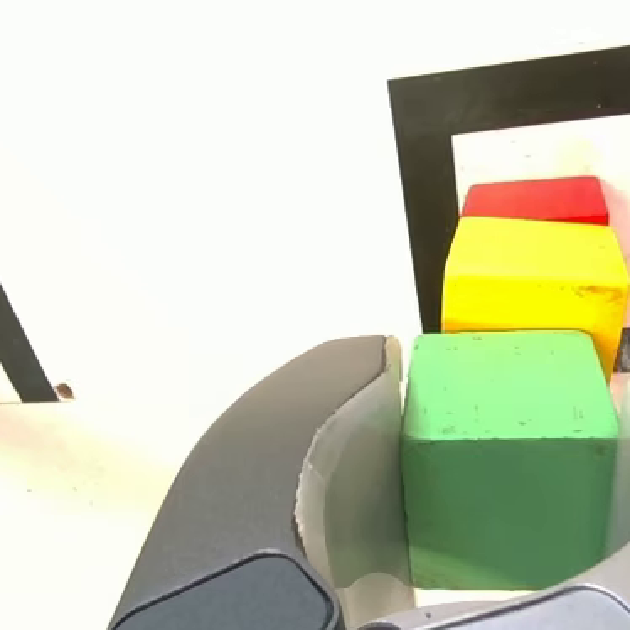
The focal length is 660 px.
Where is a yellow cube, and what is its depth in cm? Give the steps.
Position in the image: (517, 273)
Opposite edges: (447, 268), (625, 306)
Span in pixels = √((625 - 447)² + (306 - 268)²) = 182 px
Real span ≈ 3.9 cm
Depth = focal length · real span / span in pixels = 660 · 3.9 / 182 = 14.1 cm
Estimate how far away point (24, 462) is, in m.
0.32
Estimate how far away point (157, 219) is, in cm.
23.9
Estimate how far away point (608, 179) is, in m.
0.20
